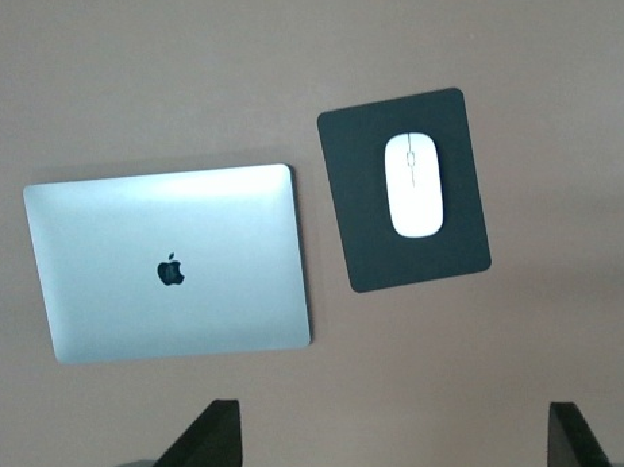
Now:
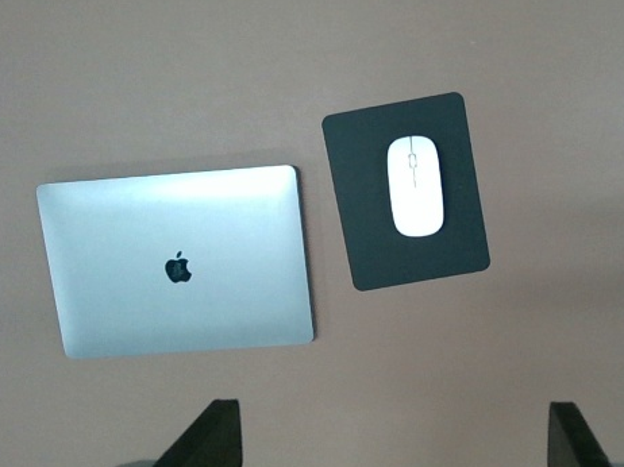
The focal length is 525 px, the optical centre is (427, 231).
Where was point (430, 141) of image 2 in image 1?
[428, 138]
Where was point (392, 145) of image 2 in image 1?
[389, 142]
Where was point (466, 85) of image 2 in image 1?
[465, 81]
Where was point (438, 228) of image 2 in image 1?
[437, 228]
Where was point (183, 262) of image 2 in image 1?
[175, 264]
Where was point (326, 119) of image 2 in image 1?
[321, 116]
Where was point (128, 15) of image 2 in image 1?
[115, 9]
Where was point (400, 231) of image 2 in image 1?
[398, 231]
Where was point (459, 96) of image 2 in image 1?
[459, 92]
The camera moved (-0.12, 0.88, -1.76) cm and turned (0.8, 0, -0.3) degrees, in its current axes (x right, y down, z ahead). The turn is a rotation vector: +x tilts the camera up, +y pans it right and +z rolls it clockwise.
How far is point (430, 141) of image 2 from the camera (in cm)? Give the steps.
In image 1: (428, 138)
Lens distortion: small
With the camera's turn undone = (428, 138) rotated by (-0.8, 0, 0.3) degrees = (428, 146)
Parallax in y = 146 - 141 = 5 px, too small to triangulate
Estimated depth: about 59.9 cm
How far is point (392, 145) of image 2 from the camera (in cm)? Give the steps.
In image 1: (389, 142)
Lens distortion: small
With the camera's turn undone = (389, 142) rotated by (-0.8, 0, 0.3) degrees = (390, 149)
Parallax in y = 149 - 145 = 4 px, too small to triangulate
Estimated depth: about 58.4 cm
